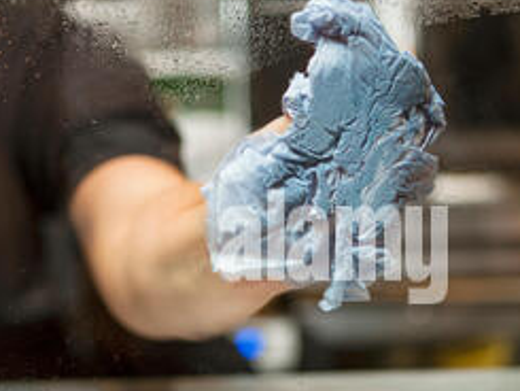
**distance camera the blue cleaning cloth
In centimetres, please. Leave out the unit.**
106.0

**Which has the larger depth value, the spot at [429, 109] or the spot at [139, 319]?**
spot at [139, 319]

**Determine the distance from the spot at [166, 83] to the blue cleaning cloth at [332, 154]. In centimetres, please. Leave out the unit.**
13.7

